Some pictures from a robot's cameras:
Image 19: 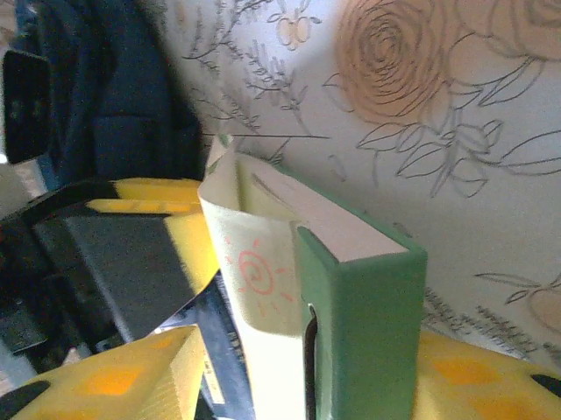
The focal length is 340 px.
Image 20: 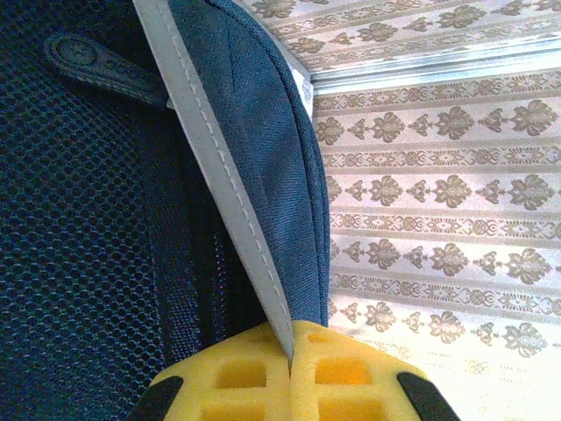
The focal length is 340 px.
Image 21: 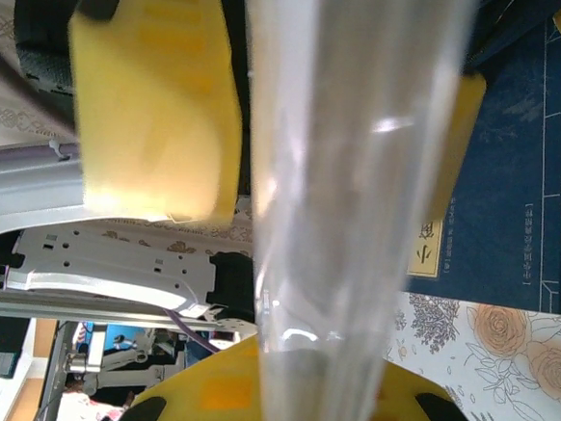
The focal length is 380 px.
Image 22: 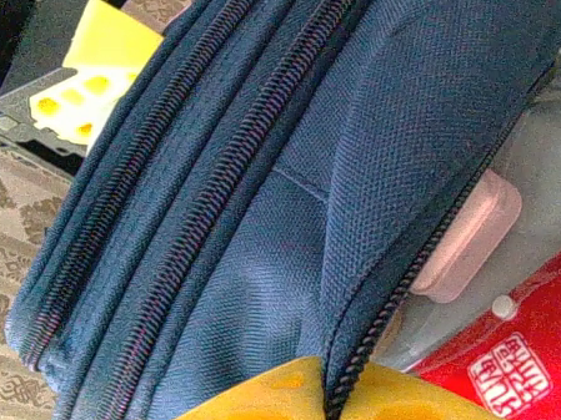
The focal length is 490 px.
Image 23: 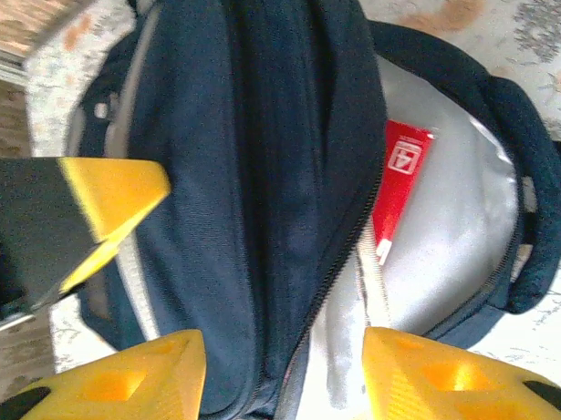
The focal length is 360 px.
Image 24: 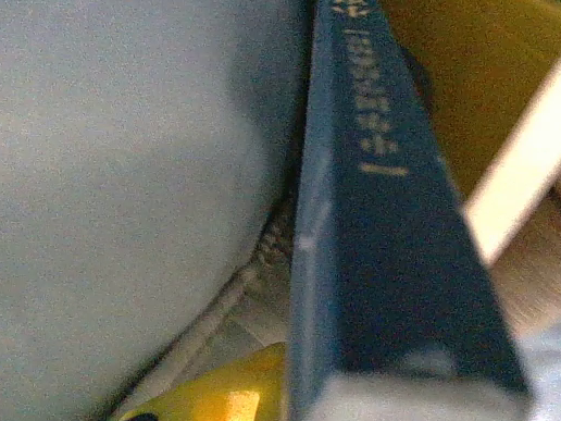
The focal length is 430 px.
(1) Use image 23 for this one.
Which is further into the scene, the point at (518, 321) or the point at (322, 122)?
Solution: point at (518, 321)
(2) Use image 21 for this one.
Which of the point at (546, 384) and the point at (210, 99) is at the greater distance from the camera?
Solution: point at (546, 384)
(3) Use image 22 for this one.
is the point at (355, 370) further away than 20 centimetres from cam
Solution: no
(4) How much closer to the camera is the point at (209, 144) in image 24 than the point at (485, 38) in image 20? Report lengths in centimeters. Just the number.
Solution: 47.8
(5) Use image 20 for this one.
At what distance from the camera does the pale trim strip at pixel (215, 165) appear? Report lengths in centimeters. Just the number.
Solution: 6.6
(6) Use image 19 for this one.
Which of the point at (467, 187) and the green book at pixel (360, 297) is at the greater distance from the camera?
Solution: point at (467, 187)
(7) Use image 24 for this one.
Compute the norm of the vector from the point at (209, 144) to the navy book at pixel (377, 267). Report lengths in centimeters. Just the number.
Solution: 10.8
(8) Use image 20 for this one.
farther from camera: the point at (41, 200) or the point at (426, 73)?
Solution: point at (426, 73)
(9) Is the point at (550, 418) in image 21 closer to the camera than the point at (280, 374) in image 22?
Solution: no
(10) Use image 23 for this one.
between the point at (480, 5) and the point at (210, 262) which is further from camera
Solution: point at (480, 5)
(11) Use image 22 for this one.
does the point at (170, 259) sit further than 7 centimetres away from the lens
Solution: yes
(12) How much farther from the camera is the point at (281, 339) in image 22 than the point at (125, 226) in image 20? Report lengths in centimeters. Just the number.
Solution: 3.1
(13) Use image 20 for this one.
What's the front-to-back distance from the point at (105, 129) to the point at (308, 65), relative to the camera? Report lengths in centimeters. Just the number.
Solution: 67.7
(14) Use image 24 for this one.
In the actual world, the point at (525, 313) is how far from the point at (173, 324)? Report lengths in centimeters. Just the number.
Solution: 13.4
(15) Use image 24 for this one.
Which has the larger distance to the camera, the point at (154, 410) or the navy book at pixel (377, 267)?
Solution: point at (154, 410)
